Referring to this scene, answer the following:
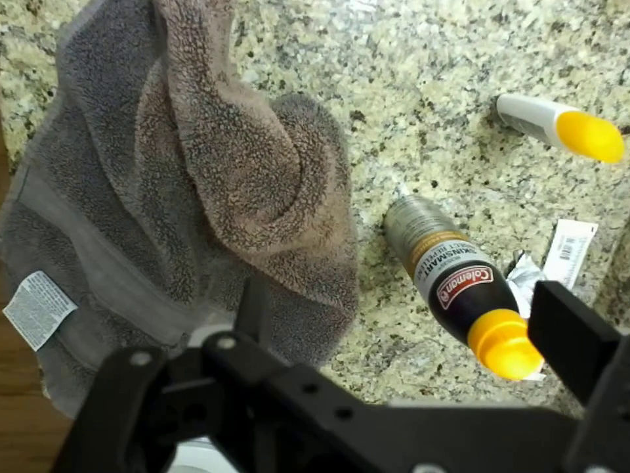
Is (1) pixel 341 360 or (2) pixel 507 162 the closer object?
(2) pixel 507 162

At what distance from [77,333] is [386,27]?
0.345m

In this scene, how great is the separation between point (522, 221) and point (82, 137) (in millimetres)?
382

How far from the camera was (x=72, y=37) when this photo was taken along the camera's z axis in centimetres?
33.1

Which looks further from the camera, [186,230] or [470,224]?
[470,224]

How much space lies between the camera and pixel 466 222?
1.458 ft

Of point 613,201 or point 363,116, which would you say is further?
point 613,201

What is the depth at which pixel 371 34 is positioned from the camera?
1.208 ft

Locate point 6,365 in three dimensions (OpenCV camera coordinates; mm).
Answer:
(-983, 411, 1530)

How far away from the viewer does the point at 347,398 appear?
0.089 metres

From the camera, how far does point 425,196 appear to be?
16.91 inches

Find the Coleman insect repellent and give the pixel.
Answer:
(460, 280)

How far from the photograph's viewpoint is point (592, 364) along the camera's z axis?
128 mm

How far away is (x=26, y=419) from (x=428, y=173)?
1.756 metres

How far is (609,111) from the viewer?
16.19 inches

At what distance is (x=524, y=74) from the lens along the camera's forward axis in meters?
0.392

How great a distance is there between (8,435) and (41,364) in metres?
1.603

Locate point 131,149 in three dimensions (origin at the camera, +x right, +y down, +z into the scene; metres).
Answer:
(-0.131, -0.062, 0.343)
